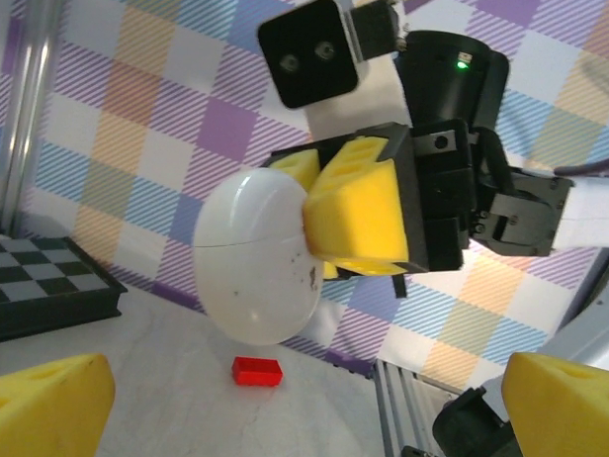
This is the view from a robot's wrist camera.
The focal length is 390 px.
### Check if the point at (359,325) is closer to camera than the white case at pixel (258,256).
No.

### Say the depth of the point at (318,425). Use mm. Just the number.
497

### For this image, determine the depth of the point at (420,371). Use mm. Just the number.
722

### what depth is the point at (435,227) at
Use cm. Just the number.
16.9

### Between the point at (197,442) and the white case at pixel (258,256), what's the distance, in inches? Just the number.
15.6

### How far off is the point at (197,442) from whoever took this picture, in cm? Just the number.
40.6

